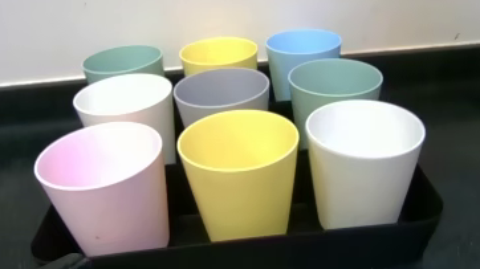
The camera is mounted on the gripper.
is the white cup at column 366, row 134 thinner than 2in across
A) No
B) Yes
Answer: A) No
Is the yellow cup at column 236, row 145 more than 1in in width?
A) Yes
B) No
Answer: A) Yes
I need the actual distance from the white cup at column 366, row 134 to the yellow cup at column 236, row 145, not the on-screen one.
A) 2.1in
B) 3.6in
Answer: B) 3.6in
